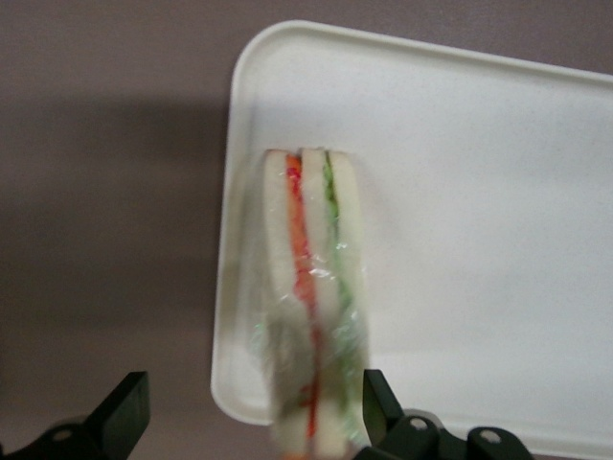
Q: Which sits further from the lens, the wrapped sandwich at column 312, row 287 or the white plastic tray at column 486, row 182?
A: The white plastic tray.
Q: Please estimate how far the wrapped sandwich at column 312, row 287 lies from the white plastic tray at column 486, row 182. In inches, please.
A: 5.2 inches.
